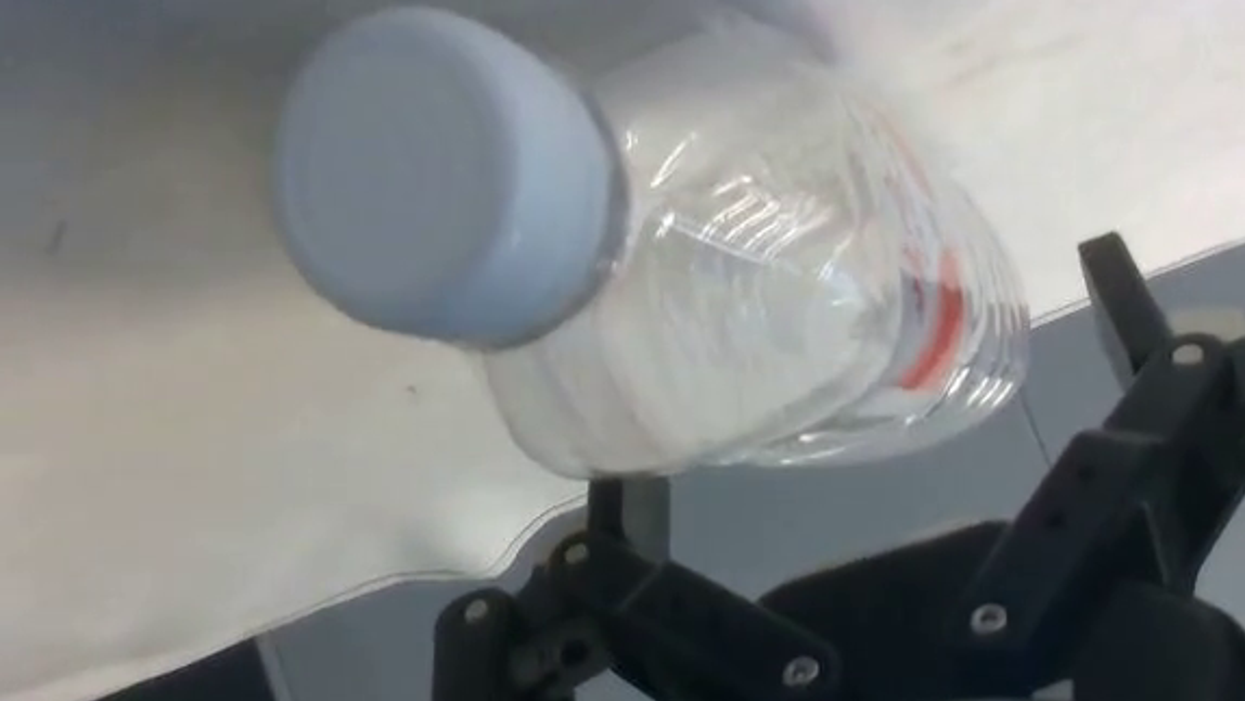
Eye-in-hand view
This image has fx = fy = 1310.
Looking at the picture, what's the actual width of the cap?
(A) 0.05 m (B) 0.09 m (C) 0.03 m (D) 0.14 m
C
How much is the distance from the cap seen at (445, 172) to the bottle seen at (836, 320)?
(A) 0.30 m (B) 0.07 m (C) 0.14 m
B
